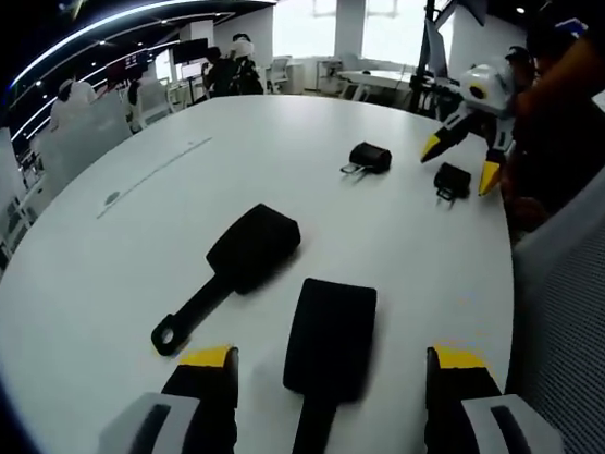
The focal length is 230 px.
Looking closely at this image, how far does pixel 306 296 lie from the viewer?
14.1 centimetres

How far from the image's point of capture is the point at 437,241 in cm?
20.2

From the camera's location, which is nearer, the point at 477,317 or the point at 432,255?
the point at 477,317

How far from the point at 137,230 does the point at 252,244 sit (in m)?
0.190

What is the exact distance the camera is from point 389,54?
305.2 centimetres

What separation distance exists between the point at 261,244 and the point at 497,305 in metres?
0.213

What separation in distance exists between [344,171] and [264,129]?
0.244m

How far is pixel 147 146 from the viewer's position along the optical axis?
19.32 inches

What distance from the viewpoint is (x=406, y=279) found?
0.575 feet

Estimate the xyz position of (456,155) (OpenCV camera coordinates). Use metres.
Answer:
(0.284, -0.140, 0.349)

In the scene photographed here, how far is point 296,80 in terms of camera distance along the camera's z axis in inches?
147.16

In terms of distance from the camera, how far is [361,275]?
18.2 cm

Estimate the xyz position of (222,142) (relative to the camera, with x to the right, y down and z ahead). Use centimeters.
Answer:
(-16.1, -16.7, 41.7)

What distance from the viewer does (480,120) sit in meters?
0.242

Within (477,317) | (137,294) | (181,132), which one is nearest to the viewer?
(477,317)

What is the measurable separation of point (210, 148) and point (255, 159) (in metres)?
0.127

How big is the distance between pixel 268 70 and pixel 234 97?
3.631m

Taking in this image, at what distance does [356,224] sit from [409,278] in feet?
0.251

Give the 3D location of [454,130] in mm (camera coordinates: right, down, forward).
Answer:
(214, -145, 260)

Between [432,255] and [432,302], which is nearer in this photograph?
[432,302]

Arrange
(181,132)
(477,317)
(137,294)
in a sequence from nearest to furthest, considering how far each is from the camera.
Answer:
(477,317) < (137,294) < (181,132)

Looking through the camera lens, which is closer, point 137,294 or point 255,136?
point 137,294

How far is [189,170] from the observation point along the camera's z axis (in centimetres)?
34.2
